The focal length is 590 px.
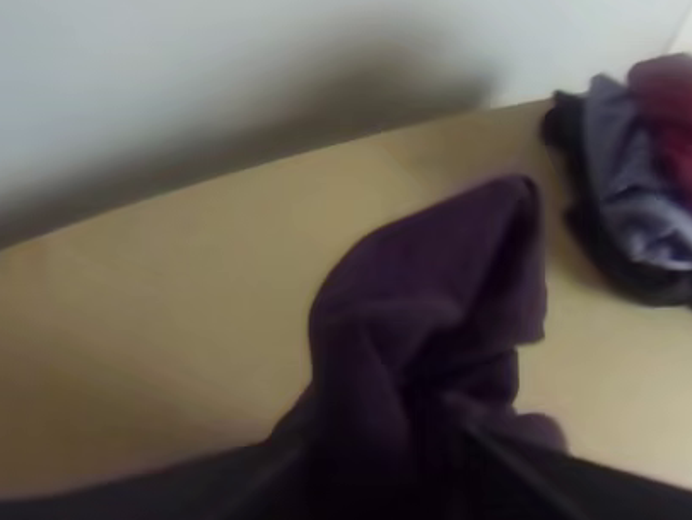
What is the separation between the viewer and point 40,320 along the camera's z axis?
337mm

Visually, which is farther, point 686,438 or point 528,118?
point 528,118

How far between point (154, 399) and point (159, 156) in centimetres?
28.9

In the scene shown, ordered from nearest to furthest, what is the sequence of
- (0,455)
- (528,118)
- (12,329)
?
(0,455)
(12,329)
(528,118)

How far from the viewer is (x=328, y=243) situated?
0.402m

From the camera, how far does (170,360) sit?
0.335m

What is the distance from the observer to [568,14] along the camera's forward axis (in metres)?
0.646

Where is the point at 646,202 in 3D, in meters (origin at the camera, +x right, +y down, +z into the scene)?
(0.212, -0.043, 0.378)

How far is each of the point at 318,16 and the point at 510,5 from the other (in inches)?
9.24

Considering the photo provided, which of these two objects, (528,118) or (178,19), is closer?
(178,19)

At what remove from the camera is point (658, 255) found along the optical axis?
0.385m

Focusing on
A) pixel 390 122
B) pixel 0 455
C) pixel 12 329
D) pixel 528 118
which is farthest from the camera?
pixel 390 122

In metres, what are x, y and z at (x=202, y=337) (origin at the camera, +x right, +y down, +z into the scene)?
(-0.087, 0.046, 0.348)

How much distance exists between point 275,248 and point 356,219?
6.3cm

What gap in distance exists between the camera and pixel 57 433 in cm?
29.7

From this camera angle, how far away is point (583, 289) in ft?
1.346

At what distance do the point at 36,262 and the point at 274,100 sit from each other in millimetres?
287

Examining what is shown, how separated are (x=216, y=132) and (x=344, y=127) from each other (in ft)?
0.498

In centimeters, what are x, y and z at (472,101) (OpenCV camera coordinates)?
(15.4, -19.8, 70.4)

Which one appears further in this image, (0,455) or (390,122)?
(390,122)

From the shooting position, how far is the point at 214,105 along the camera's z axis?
1.721 feet

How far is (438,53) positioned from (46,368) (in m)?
0.498

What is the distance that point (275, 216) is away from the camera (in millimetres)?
412
